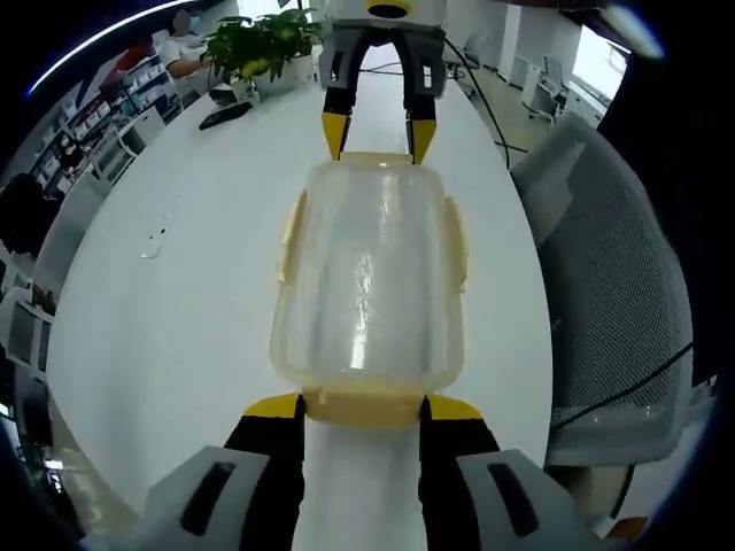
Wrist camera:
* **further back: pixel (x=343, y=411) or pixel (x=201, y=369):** Pixel (x=201, y=369)
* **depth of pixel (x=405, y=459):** 17.4 centimeters
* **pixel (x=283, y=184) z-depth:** 32.9 centimeters
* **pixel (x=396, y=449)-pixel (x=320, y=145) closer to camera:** Pixel (x=396, y=449)
